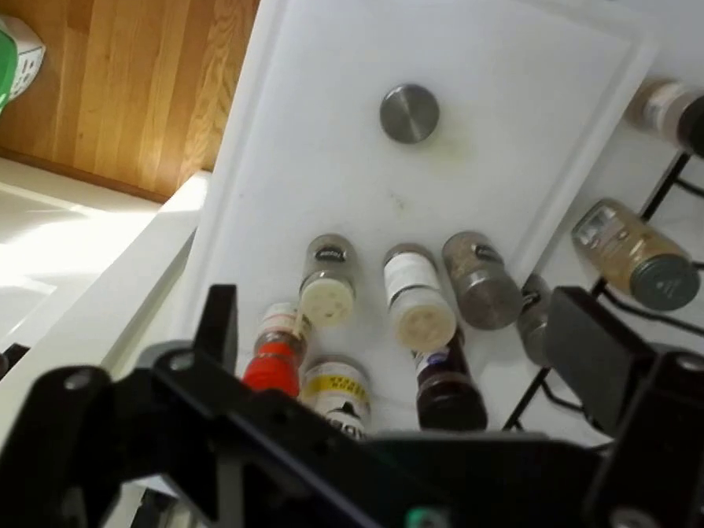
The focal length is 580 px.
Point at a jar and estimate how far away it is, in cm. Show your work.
Pixel: (645, 267)
Opposite edges: (582, 219), (691, 300)
Size in pixels = √((691 - 582)² + (300 - 219)²) = 136 px
Real size ≈ 10.8 cm
Distance = focal length · real size / size in pixels = 580 · 10.8 / 136 = 46.1 cm
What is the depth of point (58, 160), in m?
1.69
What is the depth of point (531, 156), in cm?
47.2
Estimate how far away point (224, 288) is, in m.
0.15
